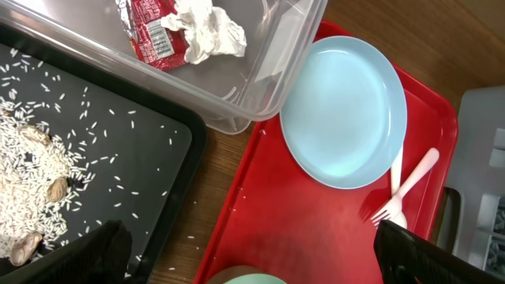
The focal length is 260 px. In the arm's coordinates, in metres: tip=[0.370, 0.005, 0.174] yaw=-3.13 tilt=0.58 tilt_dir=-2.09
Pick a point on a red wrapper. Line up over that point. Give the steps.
Red wrapper: pixel (160, 46)
Where the gripper would land: (196, 180)
Gap right in the picture ≈ -0.038 m
Gap up in the picture ≈ 0.130 m
Picture right, in the arm's axes = (cos(yaw), sin(yaw)) = (cos(-3.13), sin(-3.13)) = (-1.000, -0.012)
Picture up, in the arm's axes = (-sin(yaw), cos(yaw)) = (0.012, -1.000)
Move = gap right * picture right + gap up * picture up = -0.038 * (-1.000, -0.012) + 0.130 * (0.012, -1.000) = (0.040, -0.130) m
Target = tip + move = (0.370, 0.005) + (0.040, -0.130) = (0.410, -0.125) m
Length of the move = sqrt(0.040^2 + (-0.130)^2) = 0.136 m
Lined up already (within 0.02 m)? 0.136 >= 0.02, so no
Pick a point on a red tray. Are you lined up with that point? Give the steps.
Red tray: pixel (295, 229)
Where the gripper would land: (196, 180)
Gap right in the picture ≈ 0.117 m
Gap up in the picture ≈ -0.062 m
Picture right, in the arm's axes = (cos(yaw), sin(yaw)) = (cos(-3.13), sin(-3.13)) = (-1.000, -0.012)
Picture up, in the arm's axes = (-sin(yaw), cos(yaw)) = (0.012, -1.000)
Move = gap right * picture right + gap up * picture up = 0.117 * (-1.000, -0.012) + (-0.062) * (0.012, -1.000) = (-0.118, 0.061) m
Target = tip + move = (0.370, 0.005) + (-0.118, 0.061) = (0.252, 0.066) m
Length of the move = sqrt((-0.118)^2 + 0.061^2) = 0.133 m
Lined up (within 0.02 m)? 0.133 >= 0.02, so no
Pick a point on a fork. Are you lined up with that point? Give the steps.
Fork: pixel (390, 210)
Where the gripper would land: (196, 180)
Gap right in the picture ≈ 0.244 m
Gap up in the picture ≈ -0.043 m
Picture right, in the arm's axes = (cos(yaw), sin(yaw)) = (cos(-3.13), sin(-3.13)) = (-1.000, -0.012)
Picture up, in the arm's axes = (-sin(yaw), cos(yaw)) = (0.012, -1.000)
Move = gap right * picture right + gap up * picture up = 0.244 * (-1.000, -0.012) + (-0.043) * (0.012, -1.000) = (-0.245, 0.040) m
Target = tip + move = (0.370, 0.005) + (-0.245, 0.040) = (0.125, 0.045) m
Length of the move = sqrt((-0.245)^2 + 0.040^2) = 0.248 m
Lined up (within 0.02 m)? 0.248 >= 0.02, so no
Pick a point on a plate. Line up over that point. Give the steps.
Plate: pixel (344, 110)
Where the gripper would land: (196, 180)
Gap right in the picture ≈ 0.183 m
Gap up in the picture ≈ 0.086 m
Picture right, in the arm's axes = (cos(yaw), sin(yaw)) = (cos(-3.13), sin(-3.13)) = (-1.000, -0.012)
Picture up, in the arm's axes = (-sin(yaw), cos(yaw)) = (0.012, -1.000)
Move = gap right * picture right + gap up * picture up = 0.183 * (-1.000, -0.012) + 0.086 * (0.012, -1.000) = (-0.182, -0.088) m
Target = tip + move = (0.370, 0.005) + (-0.182, -0.088) = (0.188, -0.083) m
Length of the move = sqrt((-0.182)^2 + (-0.088)^2) = 0.202 m
Lined up already (within 0.02 m)? 0.202 >= 0.02, so no
